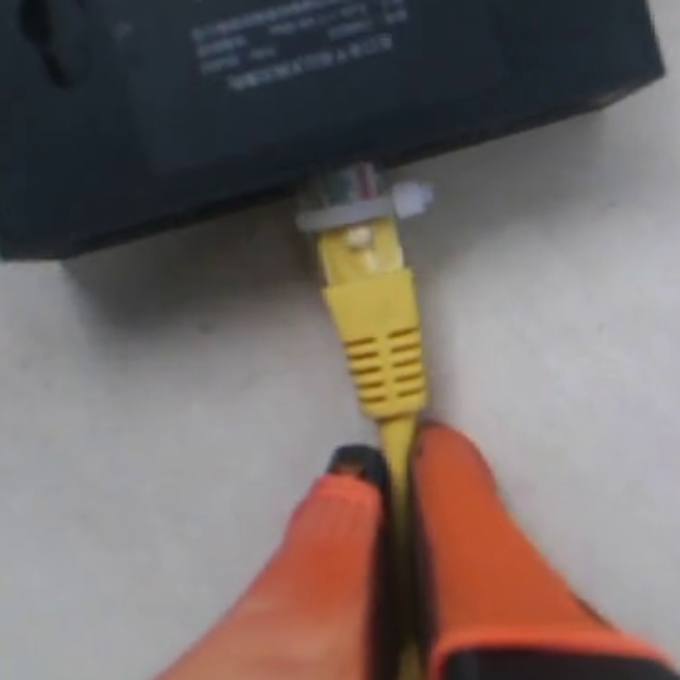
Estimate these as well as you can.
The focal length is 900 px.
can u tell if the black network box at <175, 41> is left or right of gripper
Left.

